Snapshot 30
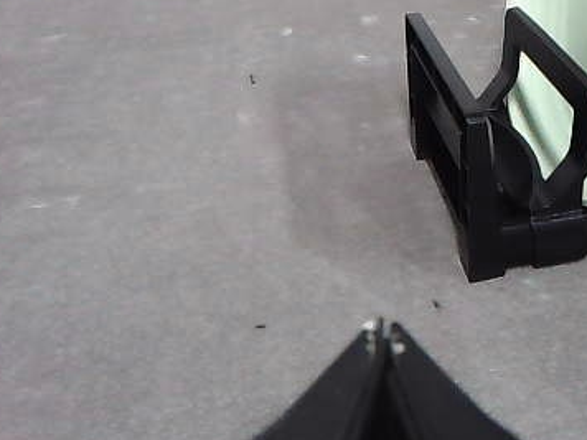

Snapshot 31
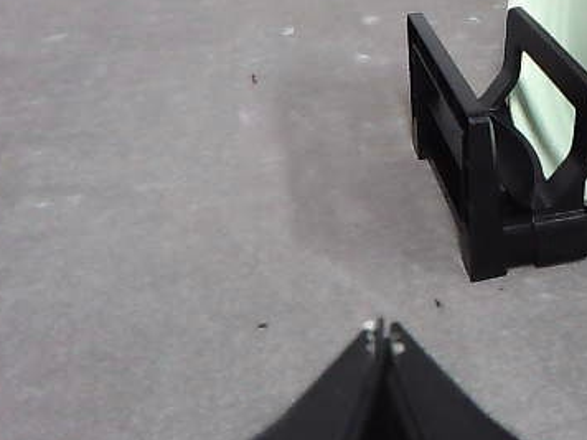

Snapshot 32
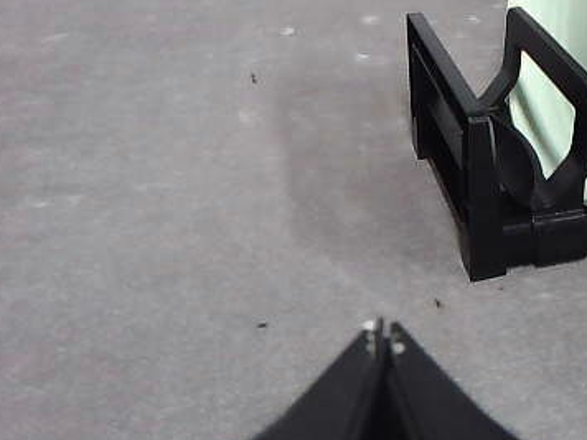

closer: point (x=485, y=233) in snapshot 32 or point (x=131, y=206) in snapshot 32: Point (x=485, y=233) in snapshot 32
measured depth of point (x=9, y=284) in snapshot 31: 361 mm
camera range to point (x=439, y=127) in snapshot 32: 345 mm
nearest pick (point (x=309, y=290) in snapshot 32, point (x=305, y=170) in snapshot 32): Point (x=309, y=290) in snapshot 32
